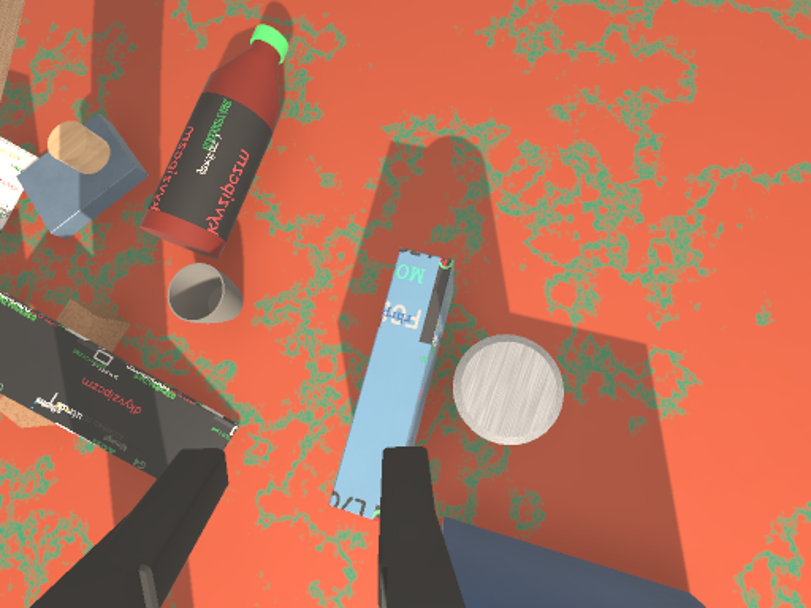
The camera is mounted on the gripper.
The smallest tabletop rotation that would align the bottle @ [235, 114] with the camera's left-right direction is 70 deg.
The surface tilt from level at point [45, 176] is 0 deg.
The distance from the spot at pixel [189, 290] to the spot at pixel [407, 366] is 0.209 meters.
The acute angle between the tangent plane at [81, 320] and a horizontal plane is 1 deg.
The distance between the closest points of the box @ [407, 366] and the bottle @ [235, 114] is 0.157 meters.
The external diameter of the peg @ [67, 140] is 0.037 meters.
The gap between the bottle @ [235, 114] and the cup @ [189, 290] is 0.012 meters.
